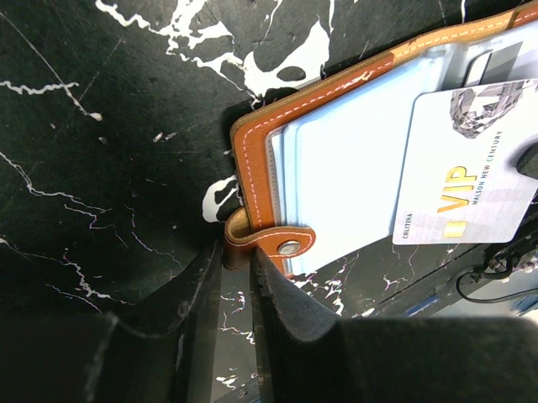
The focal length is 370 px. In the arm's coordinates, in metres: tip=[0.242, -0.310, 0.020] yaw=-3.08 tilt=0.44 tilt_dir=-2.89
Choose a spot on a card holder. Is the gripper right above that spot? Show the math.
Card holder: at (254, 228)
Going straight down, the gripper lands at: (233, 248)
Gap right in the picture ≈ 0.008 m
Gap up in the picture ≈ 0.012 m
Picture right, in the arm's axes = (cos(yaw), sin(yaw)) = (cos(-3.08), sin(-3.08)) = (-0.998, -0.062)
Picture up, in the arm's axes = (-sin(yaw), cos(yaw)) = (0.062, -0.998)
Move = gap right × picture right + gap up × picture up = 0.008 × (-0.998, -0.062) + 0.012 × (0.062, -0.998) = (-0.007, -0.012) m
New position = tip + move = (0.242, -0.310) + (-0.007, -0.012) = (0.235, -0.322) m
Distance to move = √((-0.007)² + (-0.012)²) = 0.014 m
Lined up (within 0.02 m)? 0.014 < 0.02, so yes
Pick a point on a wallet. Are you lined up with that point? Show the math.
Wallet: at (320, 143)
Going straight down, the gripper lands at: (233, 248)
Gap right in the picture ≈ 0.028 m
Gap up in the picture ≈ 0.048 m
Picture right, in the arm's axes = (cos(yaw), sin(yaw)) = (cos(-3.08), sin(-3.08)) = (-0.998, -0.062)
Picture up, in the arm's axes = (-sin(yaw), cos(yaw)) = (0.062, -0.998)
Move = gap right × picture right + gap up × picture up = 0.028 × (-0.998, -0.062) + 0.048 × (0.062, -0.998) = (-0.025, -0.050) m
New position = tip + move = (0.242, -0.310) + (-0.025, -0.050) = (0.217, -0.360) m
Distance to move = √((-0.025)² + (-0.050)²) = 0.056 m
Lined up (within 0.02 m)? 0.056 ≥ 0.02, so no
